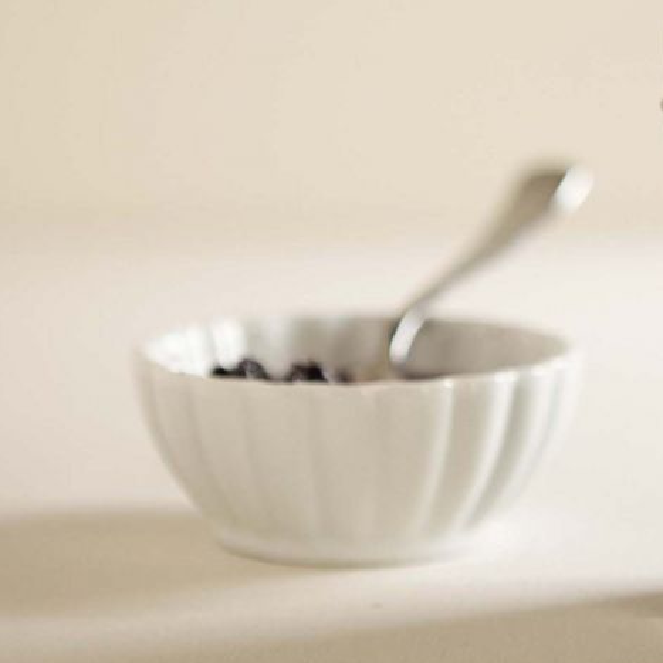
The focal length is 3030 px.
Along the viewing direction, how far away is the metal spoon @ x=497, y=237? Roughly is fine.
about 69 centimetres

